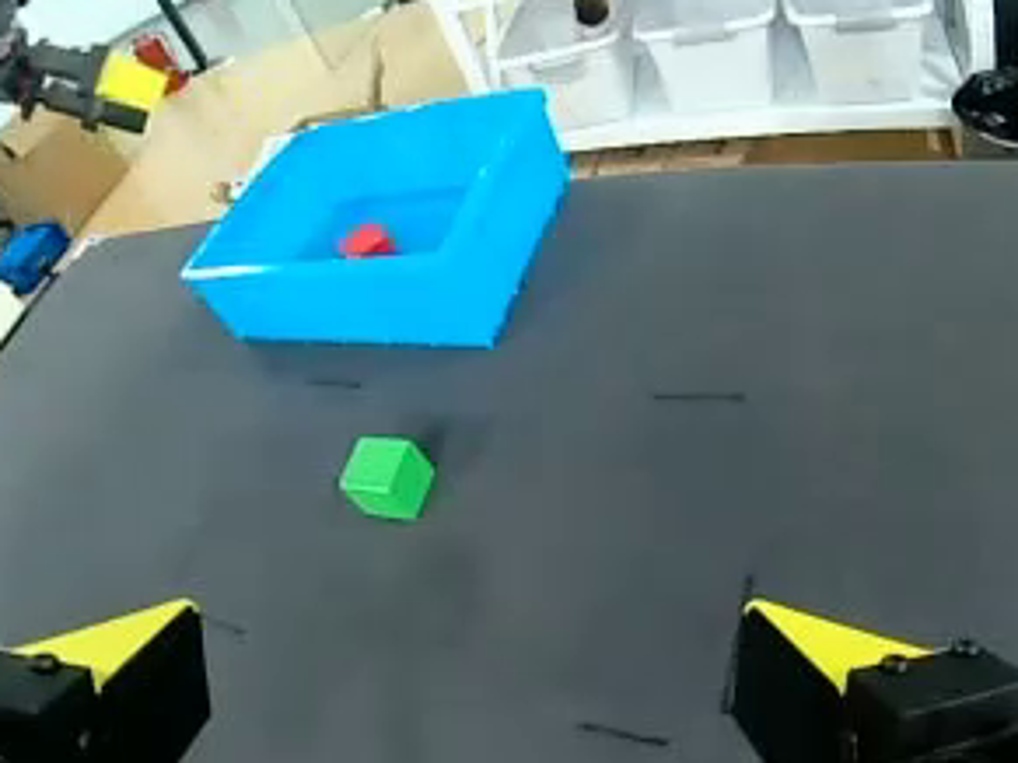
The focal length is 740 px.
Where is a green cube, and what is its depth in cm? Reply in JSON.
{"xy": [390, 474], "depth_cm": 34.5}
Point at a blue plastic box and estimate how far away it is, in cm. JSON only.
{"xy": [267, 281], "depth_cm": 44.3}
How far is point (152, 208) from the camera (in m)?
2.774
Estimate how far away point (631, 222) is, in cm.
44.6
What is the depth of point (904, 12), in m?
1.164
